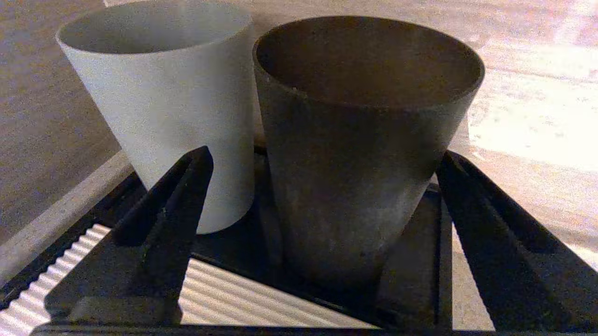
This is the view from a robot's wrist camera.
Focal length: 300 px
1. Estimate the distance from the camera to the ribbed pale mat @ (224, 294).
Roughly 15.5 cm.
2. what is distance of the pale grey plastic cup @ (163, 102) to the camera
Its depth is about 11.2 cm.
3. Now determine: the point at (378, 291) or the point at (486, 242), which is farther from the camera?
I'd go with the point at (378, 291).
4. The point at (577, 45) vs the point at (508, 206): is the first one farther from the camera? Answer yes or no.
Yes.
